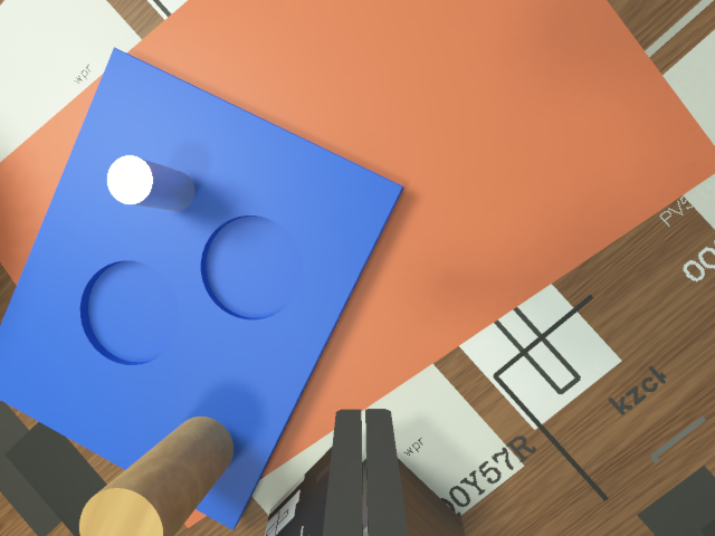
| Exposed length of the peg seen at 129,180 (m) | 0.033 m |
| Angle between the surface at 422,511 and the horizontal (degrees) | 90° |
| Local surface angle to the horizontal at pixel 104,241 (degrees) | 0° |
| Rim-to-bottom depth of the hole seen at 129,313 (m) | 0.005 m |
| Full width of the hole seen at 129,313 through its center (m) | 0.050 m |
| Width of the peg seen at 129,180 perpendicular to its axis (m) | 0.018 m |
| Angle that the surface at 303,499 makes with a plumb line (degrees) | 11° |
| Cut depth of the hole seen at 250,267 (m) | 0.005 m |
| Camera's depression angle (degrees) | 83° |
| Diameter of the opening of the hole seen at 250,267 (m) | 0.048 m |
